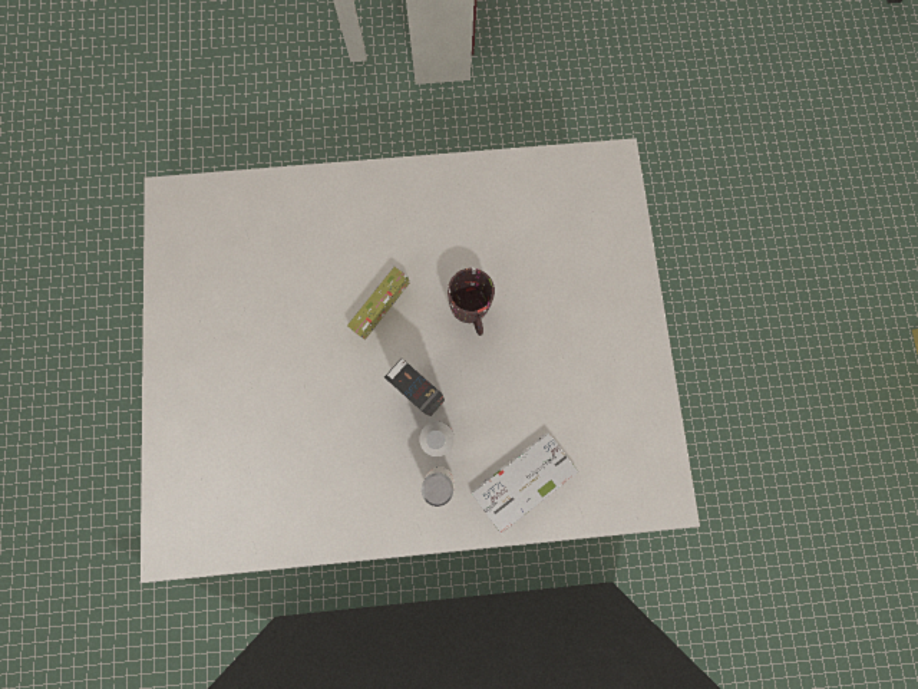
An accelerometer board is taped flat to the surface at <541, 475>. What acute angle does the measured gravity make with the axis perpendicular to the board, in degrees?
0

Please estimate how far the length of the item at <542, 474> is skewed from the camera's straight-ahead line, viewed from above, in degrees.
49

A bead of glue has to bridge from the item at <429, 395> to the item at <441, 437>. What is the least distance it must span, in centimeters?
1.3

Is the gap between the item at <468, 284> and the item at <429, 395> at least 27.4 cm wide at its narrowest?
no

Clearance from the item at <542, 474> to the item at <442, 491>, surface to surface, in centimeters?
3.5

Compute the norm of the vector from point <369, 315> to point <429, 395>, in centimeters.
25.8

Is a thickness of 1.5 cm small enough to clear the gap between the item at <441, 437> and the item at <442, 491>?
yes

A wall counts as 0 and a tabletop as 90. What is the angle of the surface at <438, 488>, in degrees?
90

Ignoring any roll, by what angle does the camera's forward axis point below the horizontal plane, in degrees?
81

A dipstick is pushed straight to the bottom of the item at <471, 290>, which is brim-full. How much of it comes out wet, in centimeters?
9.7

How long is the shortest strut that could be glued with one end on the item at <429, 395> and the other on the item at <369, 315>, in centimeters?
11.3

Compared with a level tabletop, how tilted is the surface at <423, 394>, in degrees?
0

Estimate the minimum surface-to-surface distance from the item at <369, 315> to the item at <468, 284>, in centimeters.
8.6

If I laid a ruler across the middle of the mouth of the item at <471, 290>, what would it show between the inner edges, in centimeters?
7.6

